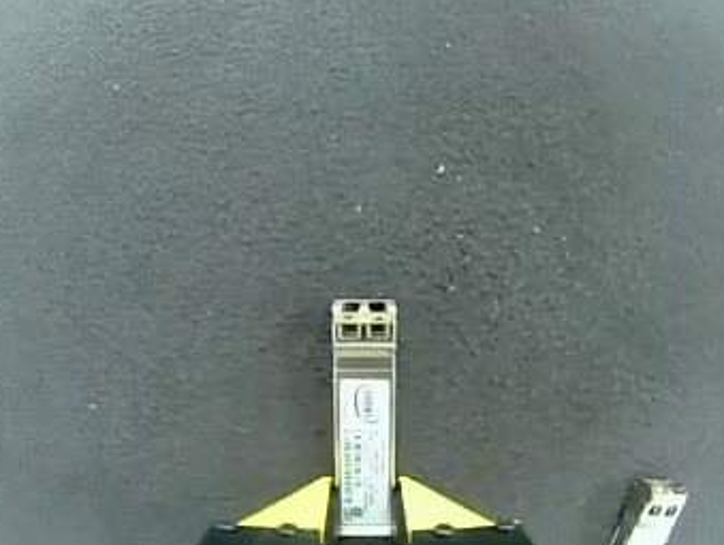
Camera-to-point (212, 150) range in cm? Round it. Digits only.
Answer:
11
Range to point (500, 95) in cm? Round it. Digits only.
Answer:
11
What's the camera depth reading for point (718, 364) in cm? Round it. Digits only.
Answer:
10
is point (287, 212) further away than 6.2 cm from cam
Write 1 for yes and 0 for no.
Answer:
1
